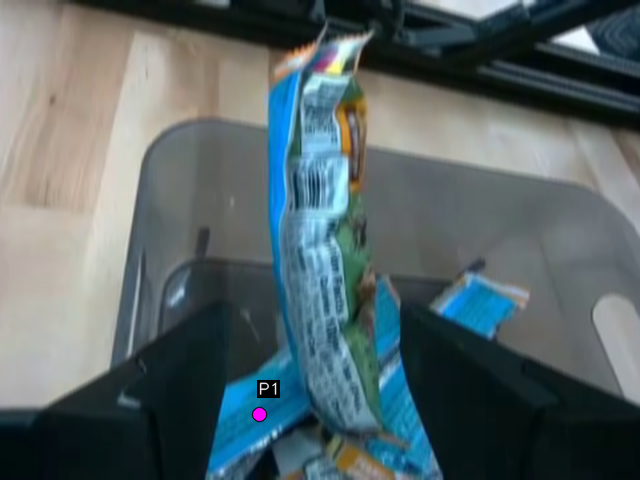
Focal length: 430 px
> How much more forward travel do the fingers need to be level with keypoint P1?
0.9 inches.
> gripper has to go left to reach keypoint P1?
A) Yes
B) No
A)
